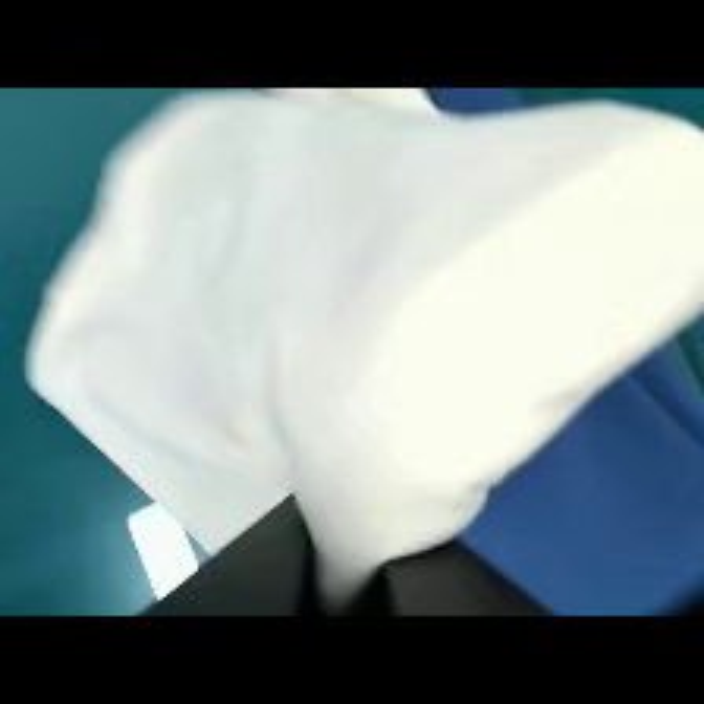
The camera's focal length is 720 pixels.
Which sits closer to the camera, point (290, 517) or point (444, 579), in this frame?
(A) point (444, 579)
(B) point (290, 517)
=> (A)
Could you estimate how far point (473, 589) is from the camera?
(A) 0.056 meters
(B) 0.110 meters
=> (B)
Please tell me the depth of point (429, 551) as seen from the camera.
(A) 0.125 meters
(B) 0.070 meters
(C) 0.400 meters
(D) 0.223 meters
=> (A)
Let me know the depth of point (234, 551).
(A) 0.269 meters
(B) 0.126 meters
=> (B)
